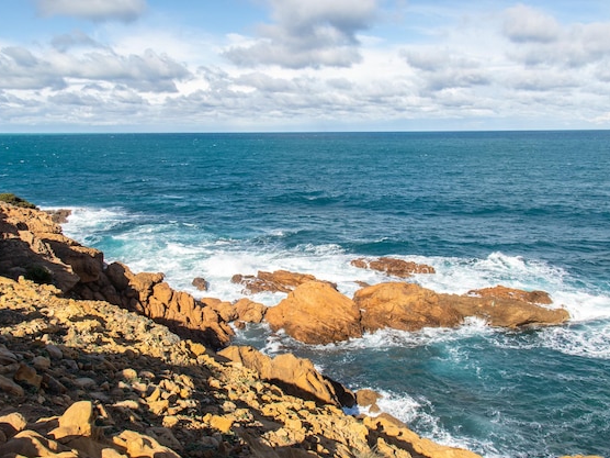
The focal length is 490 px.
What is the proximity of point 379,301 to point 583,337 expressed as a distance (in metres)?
13.7

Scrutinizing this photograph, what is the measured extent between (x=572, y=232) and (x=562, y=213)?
37.2ft

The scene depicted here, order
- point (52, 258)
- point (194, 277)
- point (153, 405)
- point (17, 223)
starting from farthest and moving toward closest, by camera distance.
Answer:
point (194, 277) → point (17, 223) → point (52, 258) → point (153, 405)

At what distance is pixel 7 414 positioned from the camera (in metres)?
8.83

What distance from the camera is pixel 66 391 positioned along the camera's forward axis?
11293 mm

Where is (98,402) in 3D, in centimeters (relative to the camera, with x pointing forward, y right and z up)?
(1064, -450, -377)

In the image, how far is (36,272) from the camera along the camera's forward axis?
2437 cm

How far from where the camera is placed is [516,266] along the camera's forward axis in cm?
4793

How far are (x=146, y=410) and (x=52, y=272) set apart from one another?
17400mm

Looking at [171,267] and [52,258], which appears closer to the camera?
[52,258]

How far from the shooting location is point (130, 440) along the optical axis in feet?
28.2

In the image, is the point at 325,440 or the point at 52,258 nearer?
the point at 325,440

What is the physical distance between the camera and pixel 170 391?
1309cm

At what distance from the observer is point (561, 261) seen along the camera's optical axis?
49031mm

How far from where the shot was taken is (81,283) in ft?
99.8

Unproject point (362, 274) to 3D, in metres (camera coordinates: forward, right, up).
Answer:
(45.09, 5.22, -4.09)

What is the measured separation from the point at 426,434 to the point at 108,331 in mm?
15644

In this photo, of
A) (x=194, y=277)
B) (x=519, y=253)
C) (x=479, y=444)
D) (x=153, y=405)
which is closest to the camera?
(x=153, y=405)

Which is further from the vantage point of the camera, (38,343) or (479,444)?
(479,444)

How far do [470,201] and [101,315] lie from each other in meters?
71.1

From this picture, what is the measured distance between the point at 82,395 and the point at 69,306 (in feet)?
26.1

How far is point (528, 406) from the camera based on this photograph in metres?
26.4

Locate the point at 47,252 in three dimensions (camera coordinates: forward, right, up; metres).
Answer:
(28.07, -14.79, -1.33)
